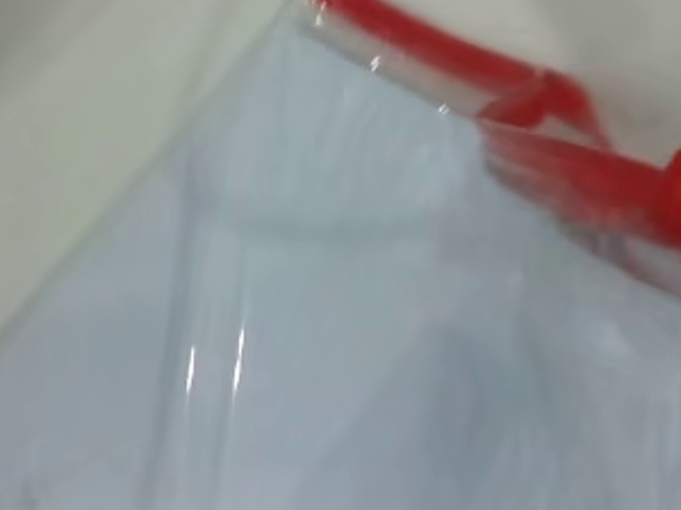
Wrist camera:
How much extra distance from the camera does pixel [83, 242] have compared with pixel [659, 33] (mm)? 63 millimetres farther.
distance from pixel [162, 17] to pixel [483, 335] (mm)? Somewhere around 156 millimetres.
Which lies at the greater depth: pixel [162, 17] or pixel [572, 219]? I think pixel [162, 17].
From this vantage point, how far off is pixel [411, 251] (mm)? I'd say 319 millimetres.
